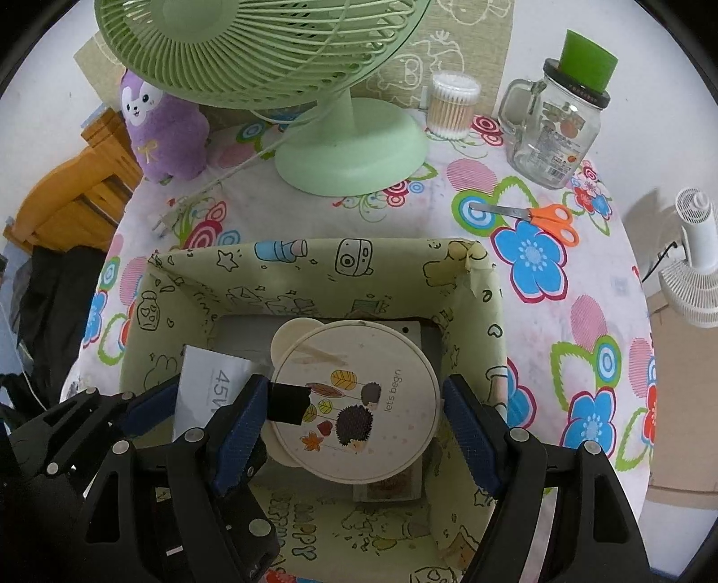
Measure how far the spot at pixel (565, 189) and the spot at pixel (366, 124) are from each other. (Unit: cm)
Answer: 24.7 cm
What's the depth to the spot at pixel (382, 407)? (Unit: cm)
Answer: 10.9 cm
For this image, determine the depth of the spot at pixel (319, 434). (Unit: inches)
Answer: 4.3 in
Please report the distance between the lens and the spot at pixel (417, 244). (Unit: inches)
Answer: 4.6 in
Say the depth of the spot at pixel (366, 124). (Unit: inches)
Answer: 10.0 in
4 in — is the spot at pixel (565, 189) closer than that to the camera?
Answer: nope
